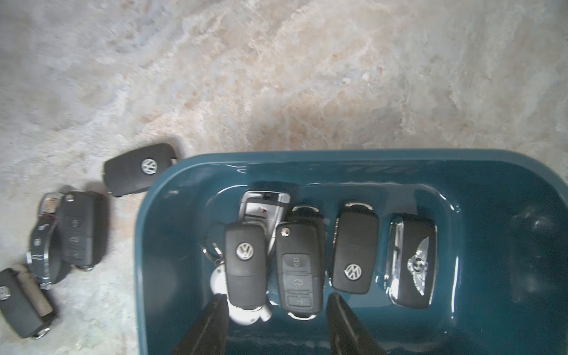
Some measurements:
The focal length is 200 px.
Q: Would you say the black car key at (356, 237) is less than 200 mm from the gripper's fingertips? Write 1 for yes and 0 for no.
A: 1
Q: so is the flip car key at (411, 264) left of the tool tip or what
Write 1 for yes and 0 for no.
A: 0
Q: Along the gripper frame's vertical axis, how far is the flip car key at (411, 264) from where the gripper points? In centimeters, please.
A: down 3.3 cm
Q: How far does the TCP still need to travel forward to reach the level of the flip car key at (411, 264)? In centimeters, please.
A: approximately 5.1 cm
